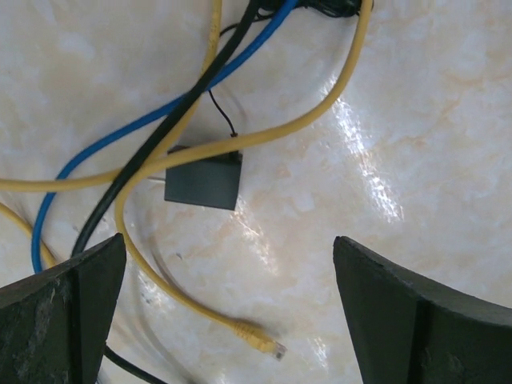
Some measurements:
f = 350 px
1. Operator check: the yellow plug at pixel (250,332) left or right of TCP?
right
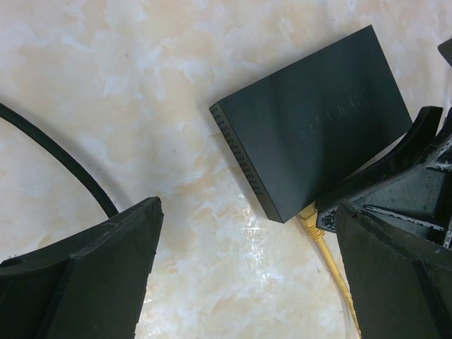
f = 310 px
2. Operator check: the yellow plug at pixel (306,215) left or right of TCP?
right
